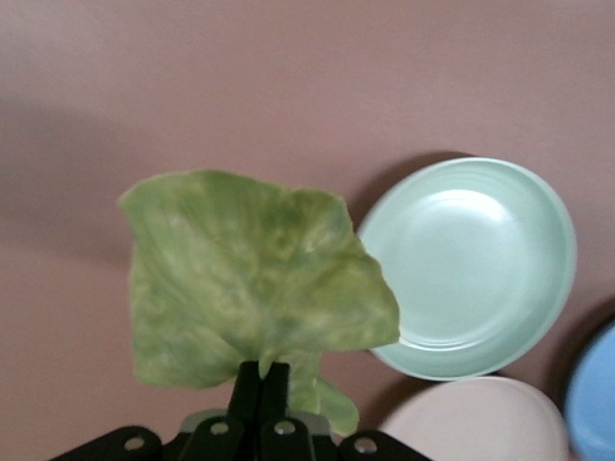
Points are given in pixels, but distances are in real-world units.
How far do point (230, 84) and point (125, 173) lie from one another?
10.5 cm

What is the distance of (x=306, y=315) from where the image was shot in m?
0.150

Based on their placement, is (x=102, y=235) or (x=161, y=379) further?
(x=102, y=235)

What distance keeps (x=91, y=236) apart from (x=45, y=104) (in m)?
0.103

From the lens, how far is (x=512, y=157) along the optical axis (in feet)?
1.358

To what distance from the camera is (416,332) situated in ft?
1.425

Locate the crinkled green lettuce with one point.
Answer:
[253, 290]

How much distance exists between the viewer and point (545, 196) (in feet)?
1.337

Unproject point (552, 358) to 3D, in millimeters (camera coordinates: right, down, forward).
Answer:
(236, 124, 476)

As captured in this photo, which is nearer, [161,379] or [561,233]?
[161,379]

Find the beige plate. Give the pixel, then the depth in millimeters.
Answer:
[479, 447], 480 millimeters

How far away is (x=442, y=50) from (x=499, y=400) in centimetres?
32.5

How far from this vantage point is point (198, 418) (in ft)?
0.417

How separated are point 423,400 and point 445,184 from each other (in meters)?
0.196

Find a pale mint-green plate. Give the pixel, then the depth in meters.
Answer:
[473,266], 0.430 meters

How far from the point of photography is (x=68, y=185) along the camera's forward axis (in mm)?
363

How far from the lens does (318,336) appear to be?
0.151 meters

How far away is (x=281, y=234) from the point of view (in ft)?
0.495

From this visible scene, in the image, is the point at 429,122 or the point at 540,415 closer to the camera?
the point at 429,122

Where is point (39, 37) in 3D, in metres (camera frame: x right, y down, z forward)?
(-0.189, -0.137, 0.334)
